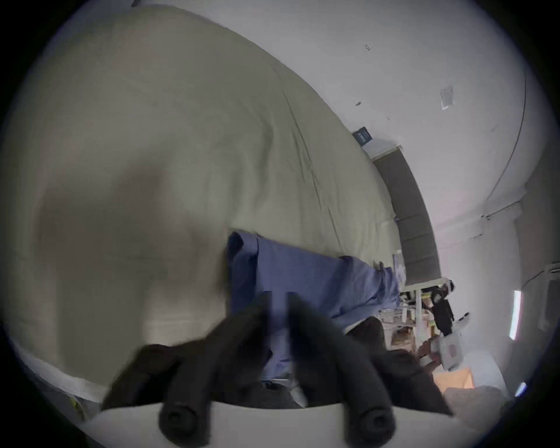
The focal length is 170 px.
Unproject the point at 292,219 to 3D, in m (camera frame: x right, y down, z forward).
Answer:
(0.018, -0.008, 0.240)

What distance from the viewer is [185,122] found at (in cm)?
15.2

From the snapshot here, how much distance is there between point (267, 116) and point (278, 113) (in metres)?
0.05

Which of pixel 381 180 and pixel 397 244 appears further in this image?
pixel 381 180

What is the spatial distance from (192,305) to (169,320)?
0.03 meters

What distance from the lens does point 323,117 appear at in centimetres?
59.5

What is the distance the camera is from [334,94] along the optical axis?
0.84 m

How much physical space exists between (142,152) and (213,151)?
0.08m

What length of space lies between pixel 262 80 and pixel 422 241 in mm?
1301

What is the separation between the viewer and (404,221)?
3.316 feet

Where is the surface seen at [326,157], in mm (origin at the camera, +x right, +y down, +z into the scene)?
(126, -185, 421)

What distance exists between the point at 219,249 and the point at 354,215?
1.329 ft

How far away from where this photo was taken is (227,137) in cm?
19.3

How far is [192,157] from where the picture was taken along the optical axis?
151 mm

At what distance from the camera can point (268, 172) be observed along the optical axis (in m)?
0.23

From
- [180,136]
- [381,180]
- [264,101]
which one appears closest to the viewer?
[180,136]

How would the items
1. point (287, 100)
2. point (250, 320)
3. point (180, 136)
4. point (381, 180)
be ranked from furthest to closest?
point (381, 180), point (287, 100), point (180, 136), point (250, 320)

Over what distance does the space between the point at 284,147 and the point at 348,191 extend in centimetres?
27.6

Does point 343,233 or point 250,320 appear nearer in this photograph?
point 250,320

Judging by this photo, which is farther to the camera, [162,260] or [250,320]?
[162,260]

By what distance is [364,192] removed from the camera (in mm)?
629

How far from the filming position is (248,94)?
0.844ft

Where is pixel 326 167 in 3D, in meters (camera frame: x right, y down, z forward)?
(0.120, -0.148, 0.400)
